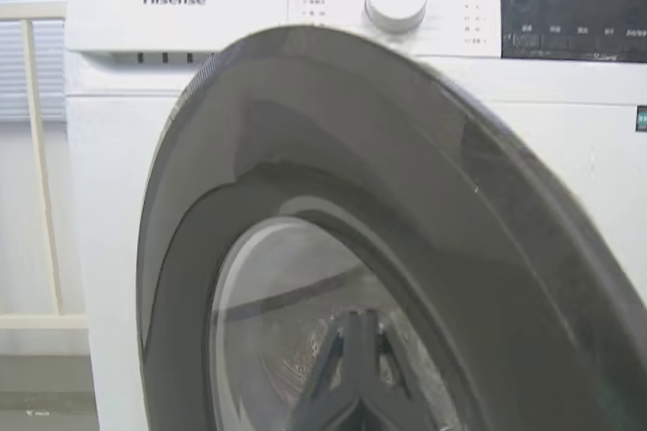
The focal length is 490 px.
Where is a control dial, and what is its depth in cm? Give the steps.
Pixel: (396, 2)
Endpoints: (365, 0), (426, 0)
Span in pixels = 426 − 365 = 61 px
True span ≈ 5.4 cm
Depth = focal length × true span ÷ span in pixels = 490 × 5.4 ÷ 61 = 43.4 cm
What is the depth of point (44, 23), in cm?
104.0
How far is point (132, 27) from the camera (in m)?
0.425
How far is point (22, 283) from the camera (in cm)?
121.8
